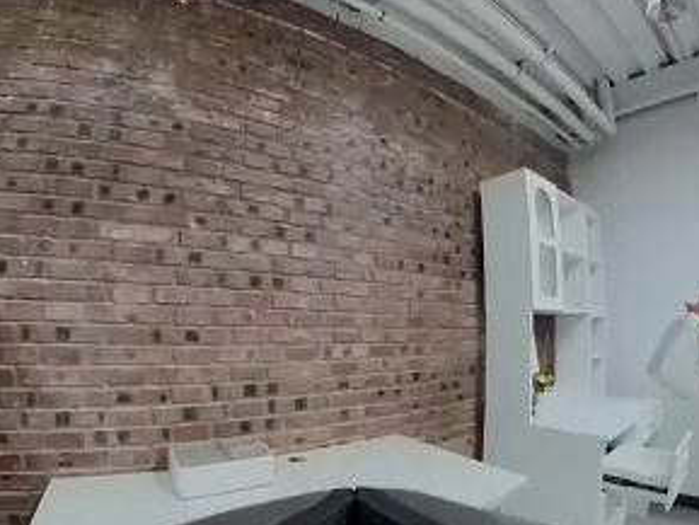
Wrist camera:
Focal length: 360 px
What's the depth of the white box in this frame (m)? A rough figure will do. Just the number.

0.82

